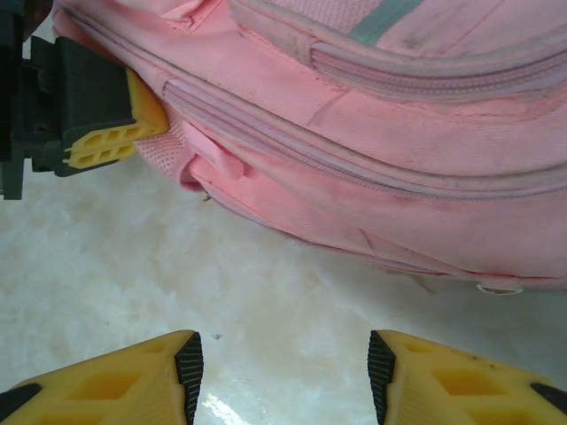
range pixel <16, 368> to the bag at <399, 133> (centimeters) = 32
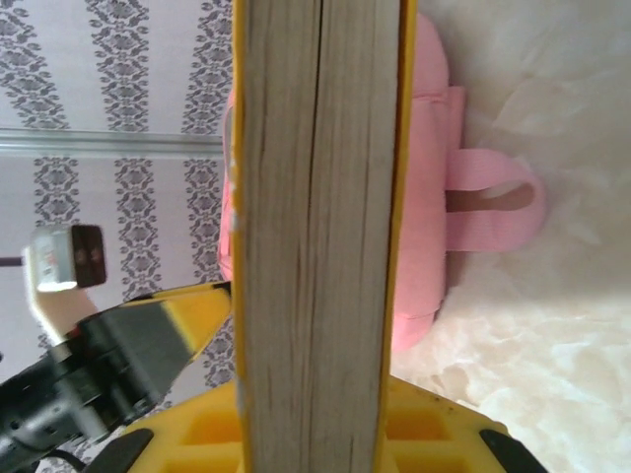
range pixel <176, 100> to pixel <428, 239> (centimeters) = 60
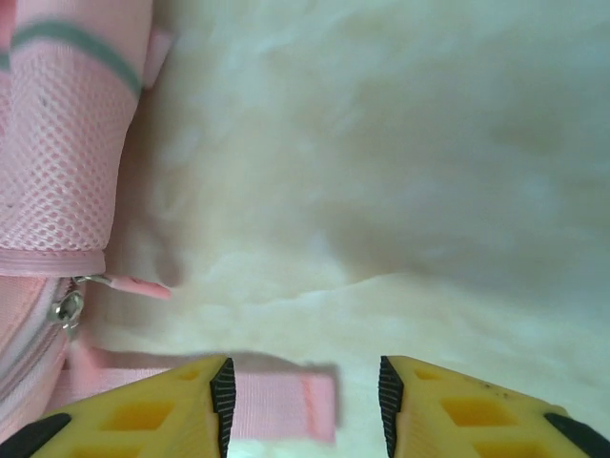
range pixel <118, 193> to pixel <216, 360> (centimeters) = 13
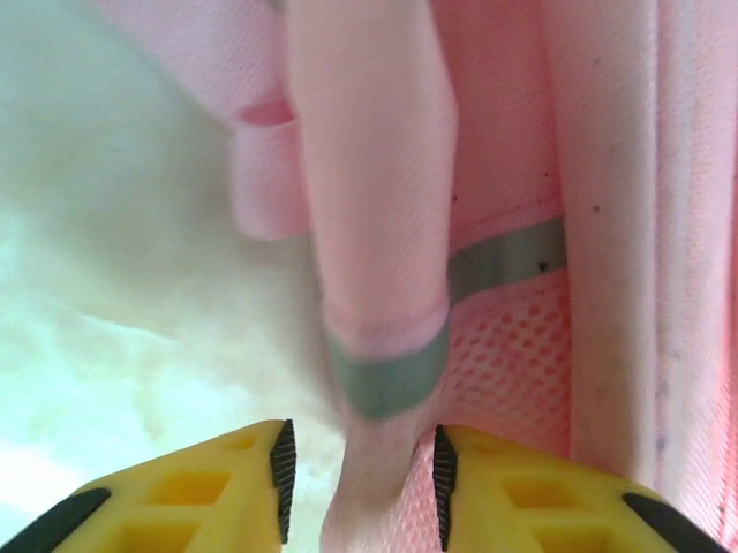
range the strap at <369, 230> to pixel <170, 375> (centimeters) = 8
